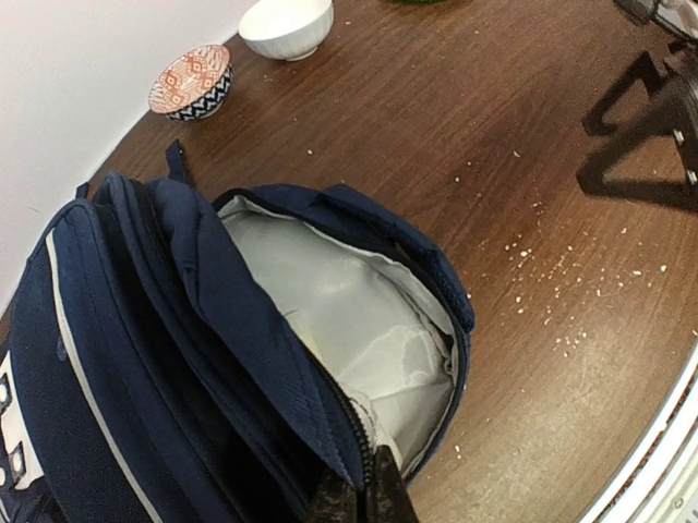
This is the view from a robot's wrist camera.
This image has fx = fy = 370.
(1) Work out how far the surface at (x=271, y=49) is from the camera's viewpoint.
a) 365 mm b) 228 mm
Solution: a
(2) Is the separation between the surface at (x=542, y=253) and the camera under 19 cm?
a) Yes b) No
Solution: b
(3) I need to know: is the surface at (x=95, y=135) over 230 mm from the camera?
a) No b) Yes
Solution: b
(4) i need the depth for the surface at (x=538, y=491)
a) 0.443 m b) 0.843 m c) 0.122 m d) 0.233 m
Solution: d
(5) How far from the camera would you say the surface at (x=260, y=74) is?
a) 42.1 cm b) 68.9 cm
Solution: a
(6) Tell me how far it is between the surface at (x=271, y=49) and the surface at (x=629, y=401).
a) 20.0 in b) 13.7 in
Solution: a
